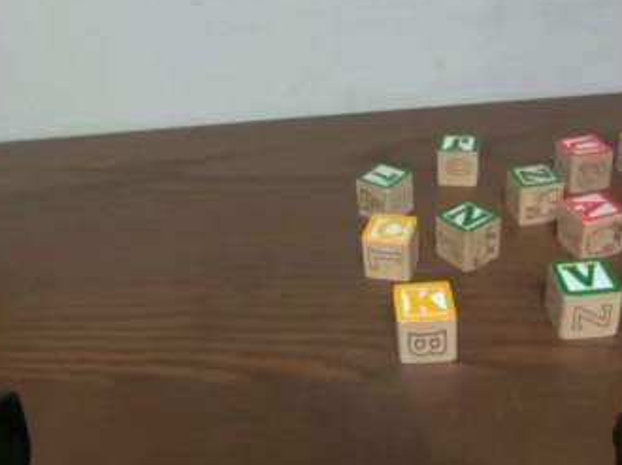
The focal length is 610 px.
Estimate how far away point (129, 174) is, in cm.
56.6
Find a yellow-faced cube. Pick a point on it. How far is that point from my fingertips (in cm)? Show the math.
Where the fingertips would meet: at (309, 426), depth ≈ 9.5 cm
Yellow-faced cube: at (426, 313), depth ≈ 31.1 cm
Ahead = object depth - fingertip depth = 31.1 - 9.5 = 21.6 cm
Right of the fingertips ≈ 5.7 cm
Down from the fingertips ≈ 1.9 cm
Total distance = sqrt(ahead^2 + right^2 + down^2) = sqrt(21.6^2 + 5.7^2 + 1.9^2) = 22.4 cm
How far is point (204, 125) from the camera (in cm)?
64.3
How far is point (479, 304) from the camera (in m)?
0.36
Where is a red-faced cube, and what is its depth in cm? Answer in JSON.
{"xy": [594, 219], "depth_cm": 36.3}
